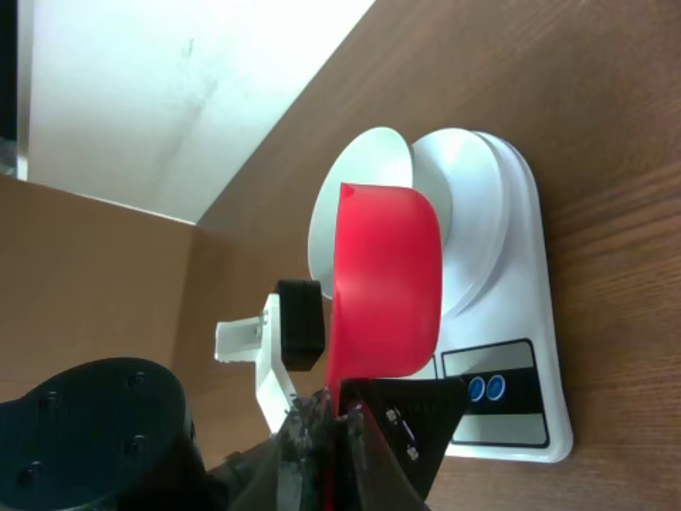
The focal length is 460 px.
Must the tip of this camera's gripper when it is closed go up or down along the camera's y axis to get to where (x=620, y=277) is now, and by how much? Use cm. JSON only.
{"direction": "up", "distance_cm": 2.3}

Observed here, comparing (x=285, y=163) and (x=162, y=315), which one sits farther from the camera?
(x=162, y=315)

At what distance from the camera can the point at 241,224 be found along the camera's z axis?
0.799 meters

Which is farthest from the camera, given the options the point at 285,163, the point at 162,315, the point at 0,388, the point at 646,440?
the point at 162,315

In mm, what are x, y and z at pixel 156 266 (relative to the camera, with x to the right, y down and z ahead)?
(-412, 24, 1027)

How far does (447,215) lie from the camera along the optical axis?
29.1 centimetres

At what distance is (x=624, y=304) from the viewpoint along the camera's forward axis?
0.758 feet

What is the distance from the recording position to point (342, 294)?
0.364 ft

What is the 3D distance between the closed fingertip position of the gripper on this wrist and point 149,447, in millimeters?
68

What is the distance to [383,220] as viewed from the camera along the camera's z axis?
11.4cm

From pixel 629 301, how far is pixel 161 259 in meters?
0.978

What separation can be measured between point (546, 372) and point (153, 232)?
3.215 feet

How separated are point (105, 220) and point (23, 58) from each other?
40.1 cm

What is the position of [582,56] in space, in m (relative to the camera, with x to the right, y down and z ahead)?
(0.153, -0.126, 0.290)

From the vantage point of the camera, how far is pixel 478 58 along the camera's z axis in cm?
37.5

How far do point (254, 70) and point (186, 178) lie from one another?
1.090ft

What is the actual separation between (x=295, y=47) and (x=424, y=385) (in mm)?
534

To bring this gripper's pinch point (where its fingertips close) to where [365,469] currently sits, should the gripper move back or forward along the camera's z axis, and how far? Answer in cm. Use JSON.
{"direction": "back", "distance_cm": 3.1}

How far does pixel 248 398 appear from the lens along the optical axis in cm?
59.5

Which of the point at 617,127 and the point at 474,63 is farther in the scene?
the point at 474,63

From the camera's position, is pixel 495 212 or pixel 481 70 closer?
pixel 495 212

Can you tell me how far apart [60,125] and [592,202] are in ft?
2.770

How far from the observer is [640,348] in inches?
8.66

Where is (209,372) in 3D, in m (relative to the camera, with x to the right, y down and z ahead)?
(-0.215, 0.192, 0.753)

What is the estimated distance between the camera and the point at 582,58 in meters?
0.289

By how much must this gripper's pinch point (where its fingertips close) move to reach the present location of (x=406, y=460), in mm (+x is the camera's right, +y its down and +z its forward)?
(33, 66, 132)

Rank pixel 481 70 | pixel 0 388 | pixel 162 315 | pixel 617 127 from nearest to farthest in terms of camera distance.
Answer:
pixel 617 127 < pixel 481 70 < pixel 0 388 < pixel 162 315
